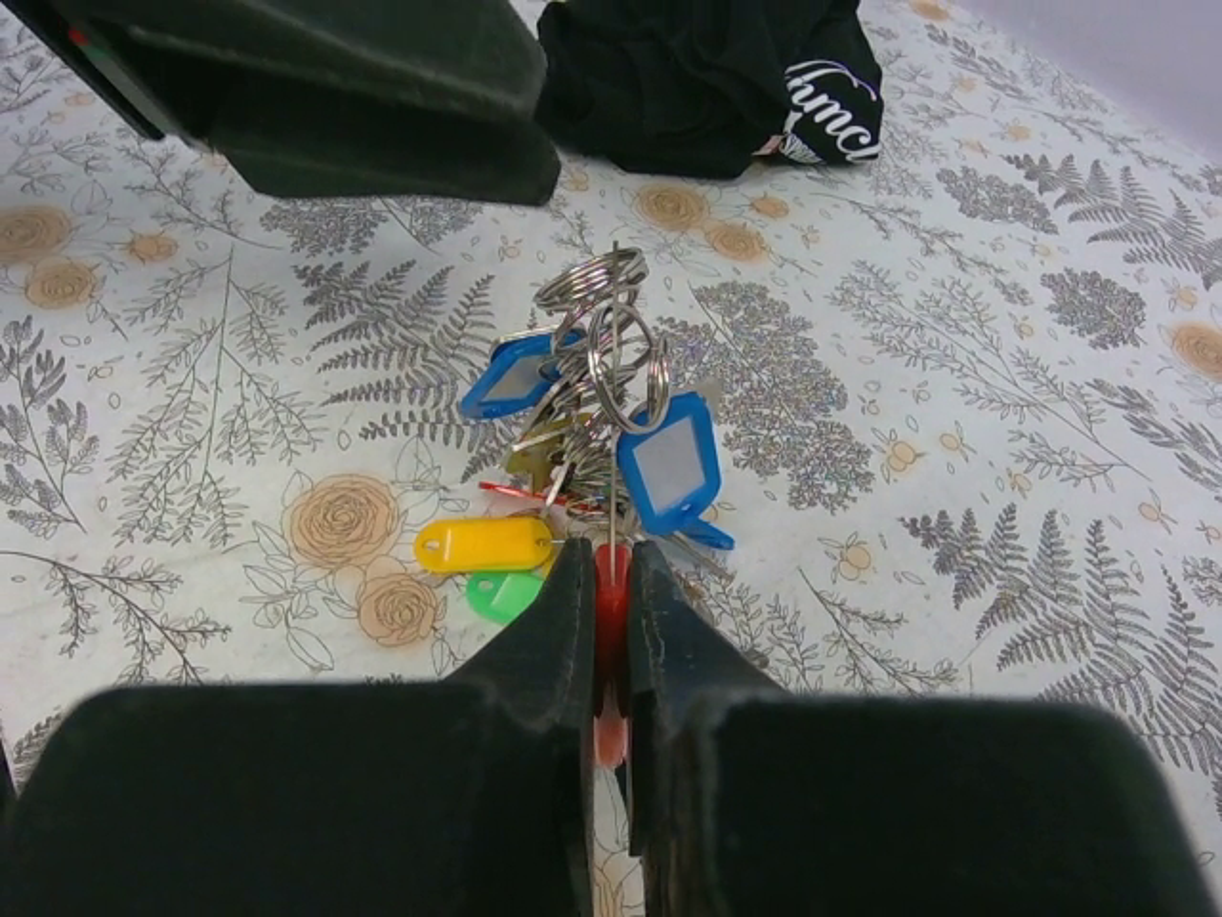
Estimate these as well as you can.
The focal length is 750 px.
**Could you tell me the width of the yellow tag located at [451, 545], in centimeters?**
Roughly 1.8 cm.

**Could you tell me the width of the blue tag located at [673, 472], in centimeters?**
Roughly 2.1 cm.

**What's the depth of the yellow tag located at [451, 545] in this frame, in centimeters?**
Close to 25.6 cm.

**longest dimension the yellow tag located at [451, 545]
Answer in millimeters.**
48 mm, roughly.

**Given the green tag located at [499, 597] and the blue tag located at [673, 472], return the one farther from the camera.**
The green tag is further.

